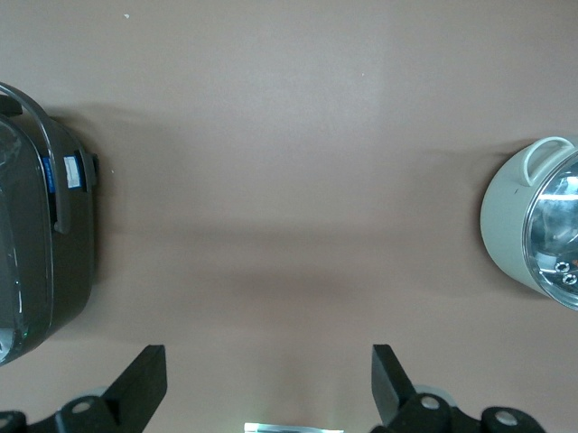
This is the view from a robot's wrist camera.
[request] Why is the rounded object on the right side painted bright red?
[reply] It isn't red; the rounded object on the right is a pale whitish-green.
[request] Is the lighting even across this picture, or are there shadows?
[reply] The lighting is a bit uneven, with soft shadows falling on the plain surface.
[request] How far are the spot at pixel [527, 358] and the big black cooker @ [36, 226] from each other, in mm? Number only.
[reply] 807
[request] Farther one, the big black cooker @ [36, 226] or the spot at pixel [258, 276]?
[reply] spot at pixel [258, 276]
[request] Report the depth value at the spot at pixel [135, 275]. Measure in mm. Number only.
[reply] 610
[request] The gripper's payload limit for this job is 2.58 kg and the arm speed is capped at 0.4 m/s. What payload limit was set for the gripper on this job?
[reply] The gripper's payload limit is 2.58 kg.
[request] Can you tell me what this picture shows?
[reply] Two dark gripper fingers reach in from the bottom over a plain beige-grey surface, with a dark handled appliance at the left edge and a pale rounded pot-like object with a clear top at the right edge.
[request] what depth is the spot at pixel [527, 358] at
Measure in mm. Number only.
[reply] 627
